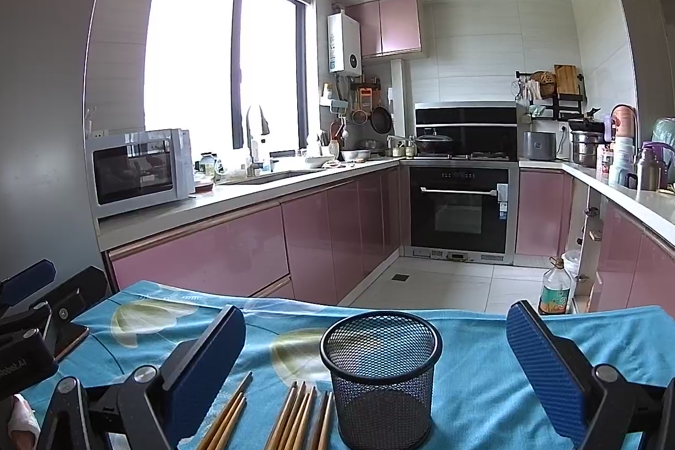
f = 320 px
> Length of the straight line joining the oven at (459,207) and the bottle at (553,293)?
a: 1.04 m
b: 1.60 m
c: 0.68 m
a
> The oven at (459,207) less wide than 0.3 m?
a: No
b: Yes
a
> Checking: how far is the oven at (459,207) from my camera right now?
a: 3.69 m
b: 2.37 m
b
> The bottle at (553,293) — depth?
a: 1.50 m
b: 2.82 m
a
